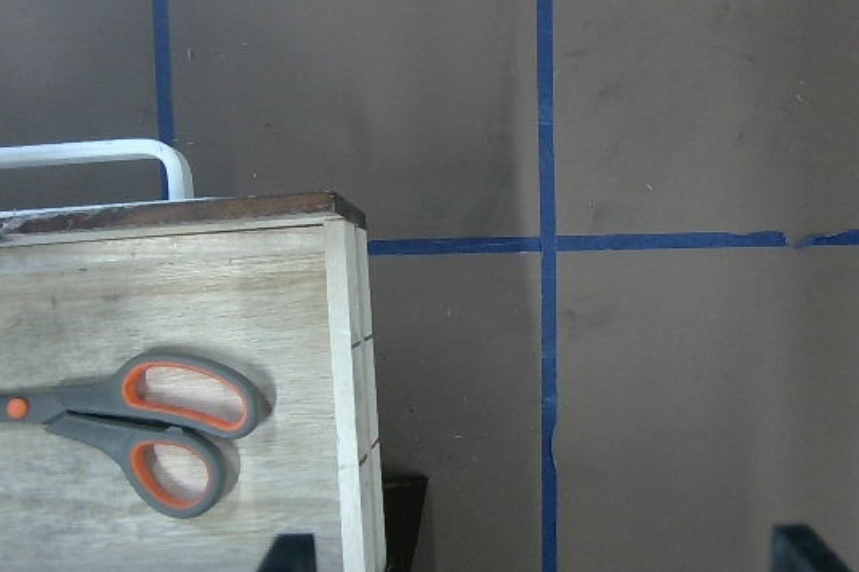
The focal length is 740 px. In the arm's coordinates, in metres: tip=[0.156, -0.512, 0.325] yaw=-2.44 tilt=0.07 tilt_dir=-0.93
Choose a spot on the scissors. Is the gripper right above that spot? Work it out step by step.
Scissors: at (132, 417)
Going straight down, the gripper lands at: (503, 346)
Error right in the picture ≈ -0.187 m
Error up in the picture ≈ -0.016 m
Picture right, in the arm's axes = (cos(yaw), sin(yaw)) = (cos(-2.44), sin(-2.44)) = (-0.764, -0.645)
Picture up, in the arm's axes = (-sin(yaw), cos(yaw)) = (0.645, -0.764)
Move = error right × picture right + error up × picture up = -0.187 × (-0.764, -0.645) + (-0.016) × (0.645, -0.764) = (0.133, 0.133) m
New position = tip + move = (0.156, -0.512) + (0.133, 0.133) = (0.289, -0.379) m
Length of the move = √(0.133² + 0.133²) = 0.188 m
Lined up (within 0.02 m)? 0.188 ≥ 0.02, so no
